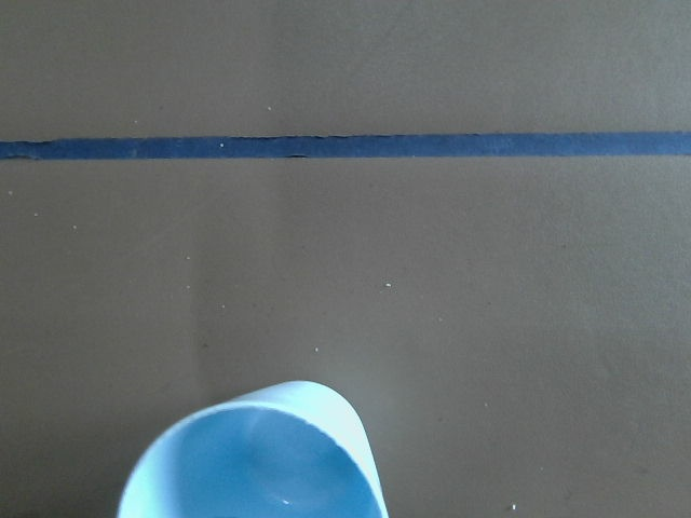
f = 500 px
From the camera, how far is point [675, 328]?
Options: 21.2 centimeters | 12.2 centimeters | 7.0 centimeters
21.2 centimeters
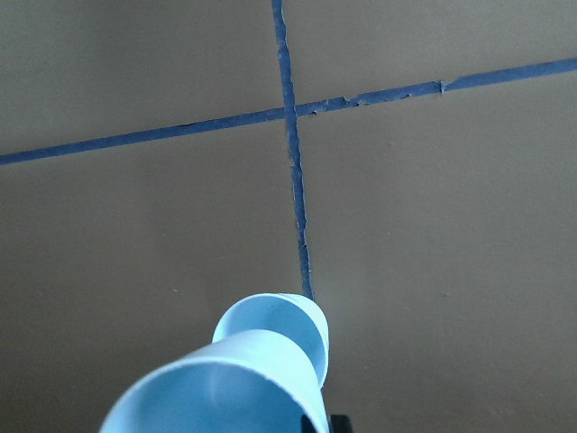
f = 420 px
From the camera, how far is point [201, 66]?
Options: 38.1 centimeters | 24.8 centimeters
38.1 centimeters
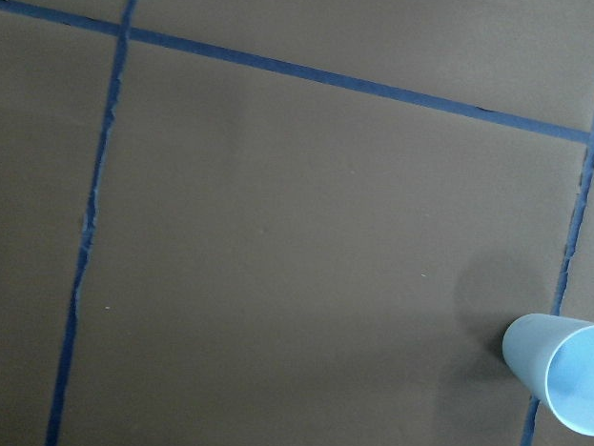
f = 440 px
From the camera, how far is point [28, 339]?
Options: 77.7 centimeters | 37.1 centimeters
37.1 centimeters
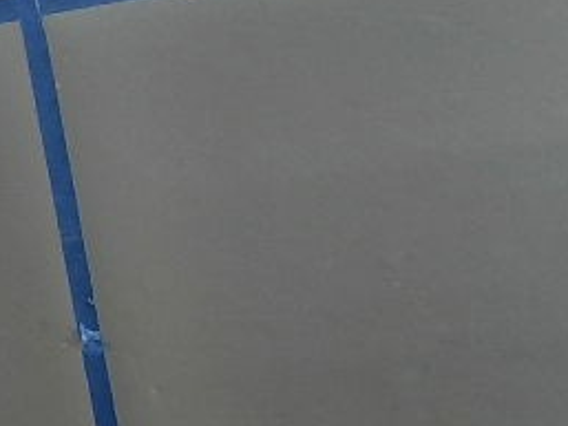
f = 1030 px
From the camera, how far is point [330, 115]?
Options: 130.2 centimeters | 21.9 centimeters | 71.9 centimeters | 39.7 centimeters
39.7 centimeters
